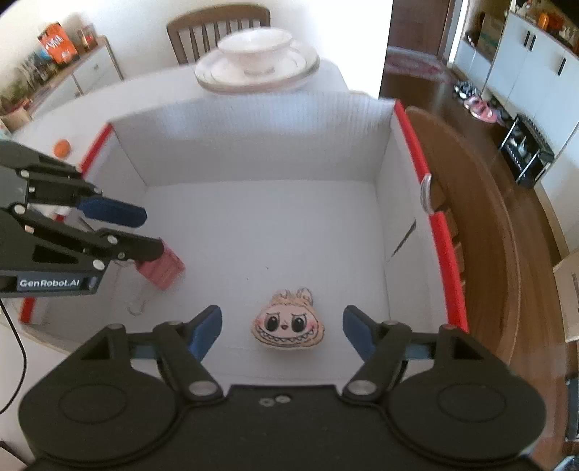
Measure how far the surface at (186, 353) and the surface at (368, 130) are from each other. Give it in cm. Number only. 22.6
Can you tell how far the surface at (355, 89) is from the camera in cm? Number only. 113.3
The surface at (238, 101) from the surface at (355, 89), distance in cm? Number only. 120.2
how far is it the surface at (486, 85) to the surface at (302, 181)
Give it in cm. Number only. 248.1
